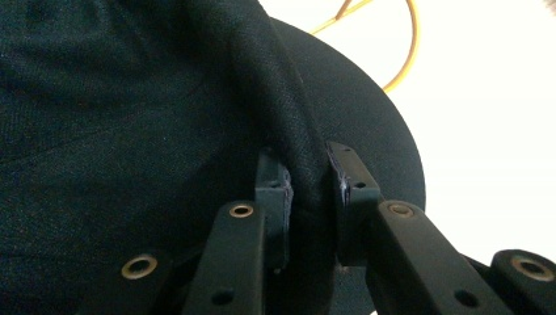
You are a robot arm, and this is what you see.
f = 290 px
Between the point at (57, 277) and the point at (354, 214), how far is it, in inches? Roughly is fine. Best guess: 4 in.
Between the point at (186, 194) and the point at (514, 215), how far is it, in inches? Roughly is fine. Best guess: 12 in.
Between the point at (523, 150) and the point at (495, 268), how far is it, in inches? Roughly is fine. Best guess: 12 in.
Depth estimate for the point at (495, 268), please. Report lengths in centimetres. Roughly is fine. 6 cm, roughly.
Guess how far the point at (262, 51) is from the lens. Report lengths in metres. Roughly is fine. Maybe 0.09 m.
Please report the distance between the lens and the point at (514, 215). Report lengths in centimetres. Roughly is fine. Around 27 cm.
